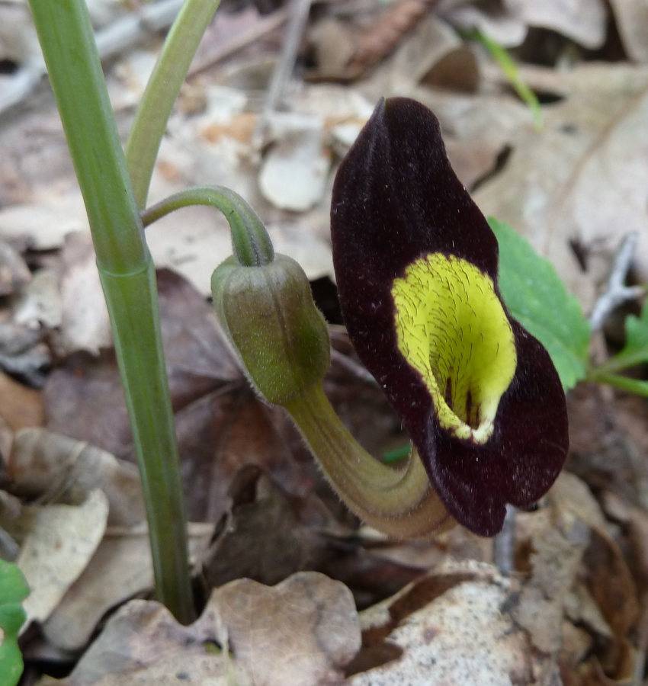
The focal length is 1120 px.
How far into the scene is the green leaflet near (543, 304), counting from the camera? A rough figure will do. roughly 13 cm
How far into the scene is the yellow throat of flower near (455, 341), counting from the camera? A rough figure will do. roughly 10 cm
